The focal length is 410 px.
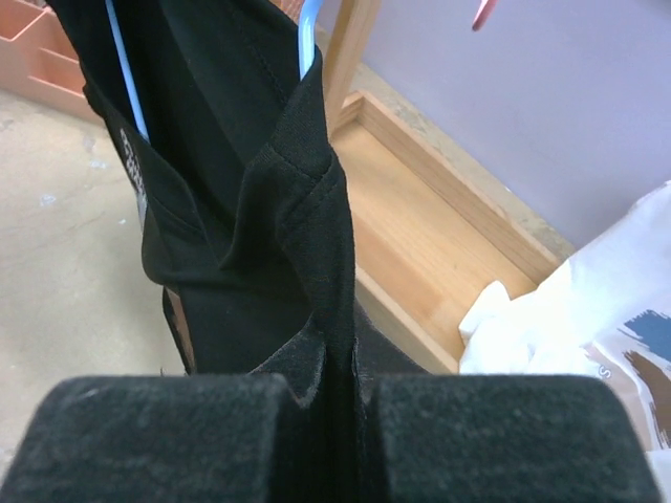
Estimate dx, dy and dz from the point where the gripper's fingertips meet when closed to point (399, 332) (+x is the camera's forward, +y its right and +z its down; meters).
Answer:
(0.308, 0.065, 0.068)

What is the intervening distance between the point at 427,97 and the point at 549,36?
204 mm

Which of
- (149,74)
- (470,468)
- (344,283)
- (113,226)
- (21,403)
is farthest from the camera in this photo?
(113,226)

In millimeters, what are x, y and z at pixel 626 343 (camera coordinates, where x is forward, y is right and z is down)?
(453, 316, 96)

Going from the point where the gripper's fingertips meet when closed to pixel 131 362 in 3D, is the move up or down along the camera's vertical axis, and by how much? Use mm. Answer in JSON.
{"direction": "down", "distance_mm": 89}

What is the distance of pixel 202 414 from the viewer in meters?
0.03

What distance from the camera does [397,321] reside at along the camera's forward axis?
44.7 cm

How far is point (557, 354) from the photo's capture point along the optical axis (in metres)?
0.45

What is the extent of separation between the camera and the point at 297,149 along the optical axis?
10.7cm

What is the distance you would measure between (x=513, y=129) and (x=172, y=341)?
1.767 feet

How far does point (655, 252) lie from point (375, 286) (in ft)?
1.01

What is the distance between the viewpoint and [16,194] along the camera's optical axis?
45.6 cm

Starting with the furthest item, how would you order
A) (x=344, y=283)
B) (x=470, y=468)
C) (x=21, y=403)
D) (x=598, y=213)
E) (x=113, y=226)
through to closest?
(x=598, y=213), (x=113, y=226), (x=21, y=403), (x=344, y=283), (x=470, y=468)

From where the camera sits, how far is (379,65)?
2.291 feet

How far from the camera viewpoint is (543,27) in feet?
1.65

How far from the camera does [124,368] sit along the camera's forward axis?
0.40m

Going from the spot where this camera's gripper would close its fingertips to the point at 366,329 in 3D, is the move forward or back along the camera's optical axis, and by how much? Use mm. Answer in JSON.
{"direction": "back", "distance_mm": 44}

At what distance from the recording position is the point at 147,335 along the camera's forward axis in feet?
1.39

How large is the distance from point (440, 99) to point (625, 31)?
256 millimetres

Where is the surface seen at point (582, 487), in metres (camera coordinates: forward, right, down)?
(0.029, 0.017, 0.016)

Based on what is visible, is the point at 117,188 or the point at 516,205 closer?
the point at 117,188

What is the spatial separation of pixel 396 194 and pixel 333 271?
491mm

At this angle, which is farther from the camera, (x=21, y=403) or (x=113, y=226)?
(x=113, y=226)

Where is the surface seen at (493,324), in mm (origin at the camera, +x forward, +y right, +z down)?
(469, 172, 77)

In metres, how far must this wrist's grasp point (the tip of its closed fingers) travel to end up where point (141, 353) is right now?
0.34

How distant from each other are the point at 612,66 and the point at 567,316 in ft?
0.99

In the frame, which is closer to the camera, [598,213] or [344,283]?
[344,283]
